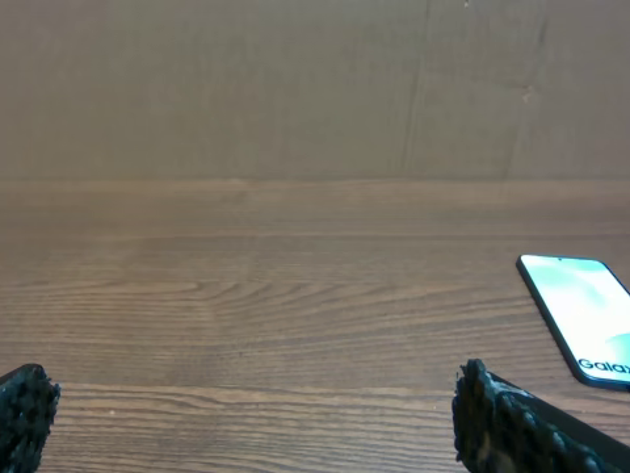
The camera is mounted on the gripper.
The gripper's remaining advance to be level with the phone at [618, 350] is 17.4 cm.
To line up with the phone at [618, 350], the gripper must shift right.
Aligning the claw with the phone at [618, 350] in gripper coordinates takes 26.6 cm to the right and 14.0 cm down.
